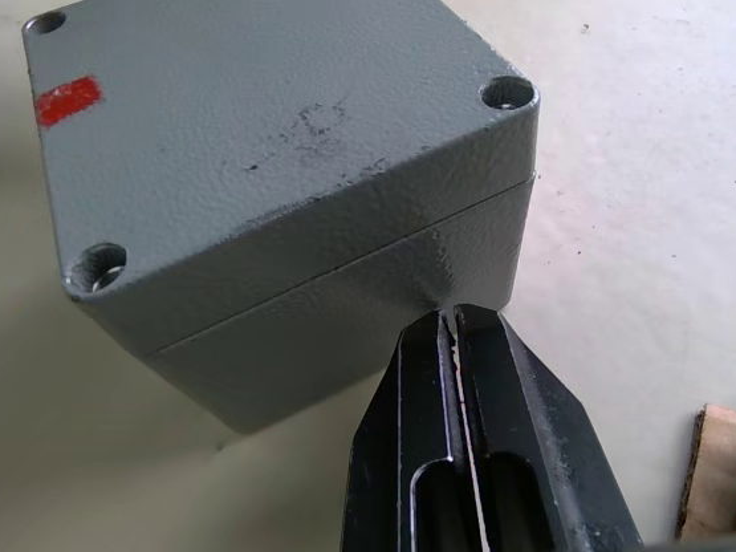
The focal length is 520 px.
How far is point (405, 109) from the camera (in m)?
0.07
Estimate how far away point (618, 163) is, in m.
0.15
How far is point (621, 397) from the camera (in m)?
0.11
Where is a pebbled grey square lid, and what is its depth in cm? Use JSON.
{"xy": [280, 128], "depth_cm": 7.8}
